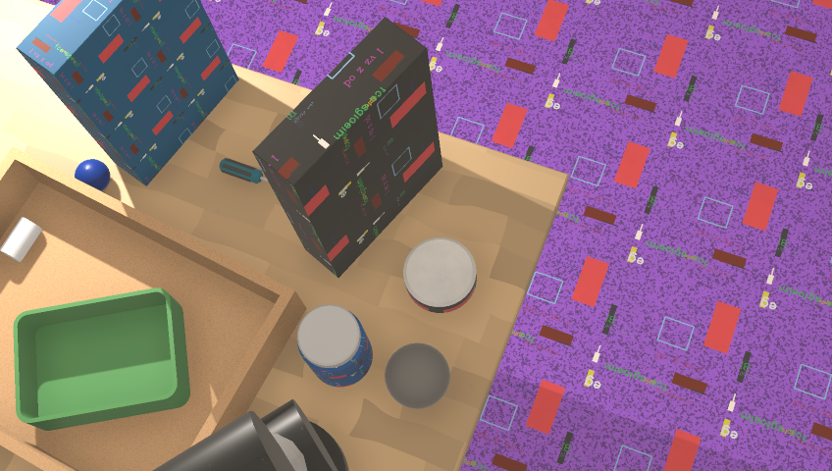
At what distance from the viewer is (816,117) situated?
7.075ft

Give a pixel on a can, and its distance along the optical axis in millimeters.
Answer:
(440,275), 1236 millimeters

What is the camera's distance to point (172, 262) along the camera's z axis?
130.1 cm

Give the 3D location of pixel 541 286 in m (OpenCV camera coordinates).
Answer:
(0.244, 0.099, 2.083)

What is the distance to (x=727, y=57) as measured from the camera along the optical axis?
2216 millimetres

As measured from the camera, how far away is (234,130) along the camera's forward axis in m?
1.36

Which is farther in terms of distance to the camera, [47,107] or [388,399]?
[47,107]

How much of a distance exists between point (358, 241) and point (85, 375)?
358 millimetres

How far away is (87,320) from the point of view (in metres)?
1.28

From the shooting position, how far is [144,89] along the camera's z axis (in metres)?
1.21

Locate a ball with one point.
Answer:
(93,174)

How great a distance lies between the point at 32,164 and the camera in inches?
50.36

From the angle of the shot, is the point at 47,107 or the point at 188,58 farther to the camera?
the point at 47,107

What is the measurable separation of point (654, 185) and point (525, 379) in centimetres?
47.2

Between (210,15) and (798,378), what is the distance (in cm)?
142.8

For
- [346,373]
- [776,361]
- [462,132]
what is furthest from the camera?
[462,132]

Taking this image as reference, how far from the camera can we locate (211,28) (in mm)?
1256

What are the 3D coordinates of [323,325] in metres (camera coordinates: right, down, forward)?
(-0.100, 0.097, 1.152)

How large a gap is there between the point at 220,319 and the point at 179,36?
33.3 centimetres
